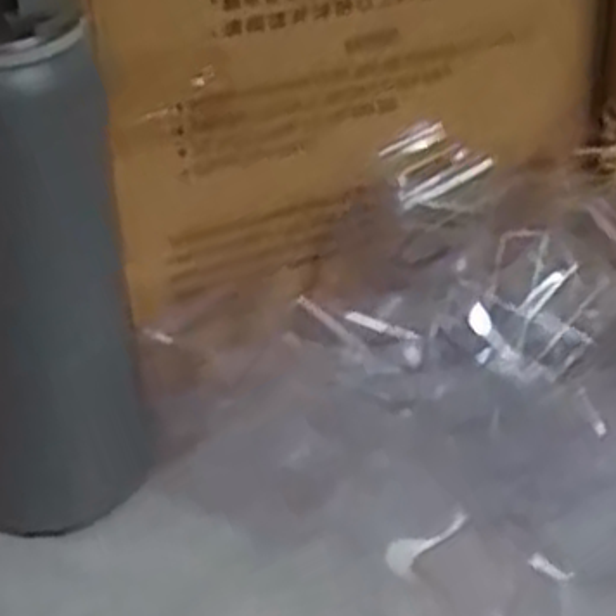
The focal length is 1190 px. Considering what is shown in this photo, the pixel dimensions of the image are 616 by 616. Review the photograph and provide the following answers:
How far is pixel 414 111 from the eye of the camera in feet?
1.99

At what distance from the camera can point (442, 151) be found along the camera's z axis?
0.61m

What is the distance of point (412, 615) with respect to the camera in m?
0.48

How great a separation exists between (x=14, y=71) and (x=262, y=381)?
0.20 metres

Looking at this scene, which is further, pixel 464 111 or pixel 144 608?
pixel 464 111

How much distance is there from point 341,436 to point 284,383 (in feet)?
0.13

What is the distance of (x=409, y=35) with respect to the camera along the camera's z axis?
584 mm

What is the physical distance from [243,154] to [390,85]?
0.08 metres

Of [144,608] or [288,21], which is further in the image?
[288,21]

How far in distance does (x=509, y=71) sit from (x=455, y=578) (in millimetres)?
265

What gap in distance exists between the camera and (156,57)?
0.53 m

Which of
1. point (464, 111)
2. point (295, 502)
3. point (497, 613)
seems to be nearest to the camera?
point (497, 613)

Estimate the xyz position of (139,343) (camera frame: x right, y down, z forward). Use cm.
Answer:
(-7.9, 1.6, 55.6)

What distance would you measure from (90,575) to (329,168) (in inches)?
8.97

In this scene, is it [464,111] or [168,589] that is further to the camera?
[464,111]

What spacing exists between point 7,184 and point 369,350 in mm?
188

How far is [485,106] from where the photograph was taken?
0.62m

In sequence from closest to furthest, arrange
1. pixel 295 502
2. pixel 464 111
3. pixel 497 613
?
pixel 497 613
pixel 295 502
pixel 464 111

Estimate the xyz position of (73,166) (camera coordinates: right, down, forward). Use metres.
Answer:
(-0.097, -0.058, 0.487)

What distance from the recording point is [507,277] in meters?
0.57

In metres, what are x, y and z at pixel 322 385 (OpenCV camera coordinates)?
(0.007, 0.036, 0.565)

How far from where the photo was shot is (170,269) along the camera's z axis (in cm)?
58.2

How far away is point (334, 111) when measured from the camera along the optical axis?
1.921ft
